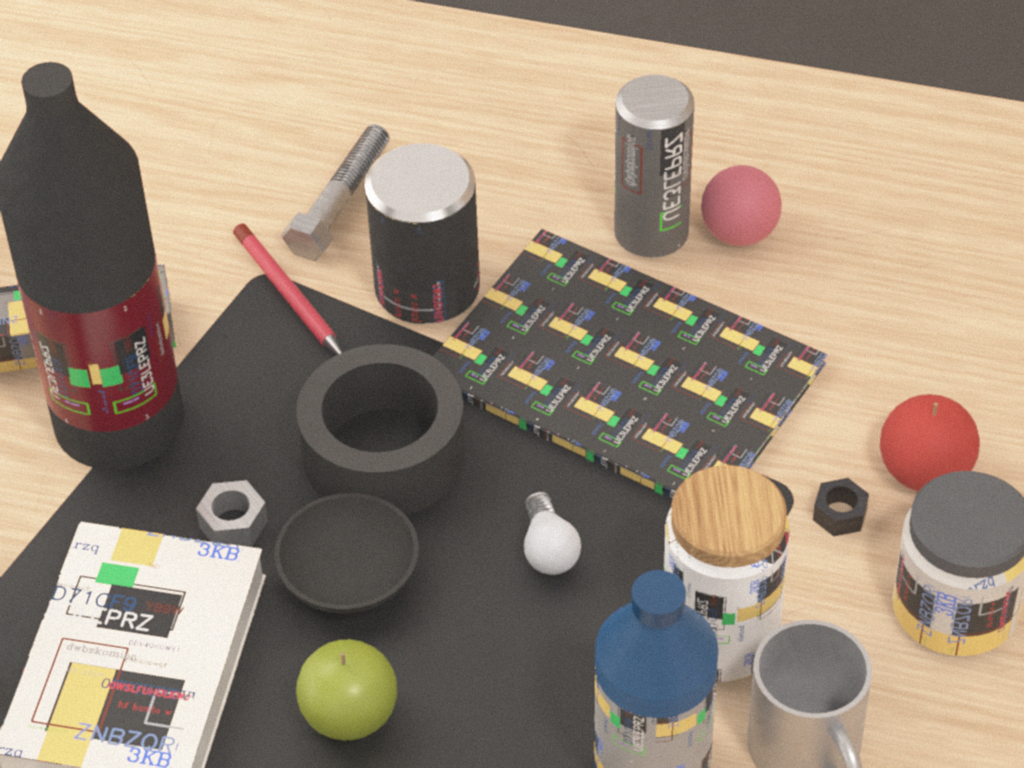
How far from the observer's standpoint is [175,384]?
1.735 metres

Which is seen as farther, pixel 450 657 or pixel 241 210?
pixel 241 210

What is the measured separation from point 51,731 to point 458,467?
0.322 meters

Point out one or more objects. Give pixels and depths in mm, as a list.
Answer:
- bottle [89,278]: 1602 mm
- bowl [346,552]: 1689 mm

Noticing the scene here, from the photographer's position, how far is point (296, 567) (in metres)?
1.676

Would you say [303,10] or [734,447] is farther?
[303,10]

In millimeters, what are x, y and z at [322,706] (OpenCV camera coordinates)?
(-113, 192, 1566)

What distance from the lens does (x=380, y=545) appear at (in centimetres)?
169.1

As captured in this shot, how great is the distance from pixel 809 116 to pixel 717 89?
73 mm

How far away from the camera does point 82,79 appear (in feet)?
6.523

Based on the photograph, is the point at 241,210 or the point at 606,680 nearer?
the point at 606,680

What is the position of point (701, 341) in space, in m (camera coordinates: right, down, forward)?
(0.129, -0.029, 1.792)

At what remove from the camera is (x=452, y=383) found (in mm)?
1722

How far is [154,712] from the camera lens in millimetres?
1584

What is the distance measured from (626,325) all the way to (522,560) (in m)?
0.205

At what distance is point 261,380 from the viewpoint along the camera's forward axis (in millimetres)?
1790

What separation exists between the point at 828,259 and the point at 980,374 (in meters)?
0.144

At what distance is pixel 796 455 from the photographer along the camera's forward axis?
5.705ft
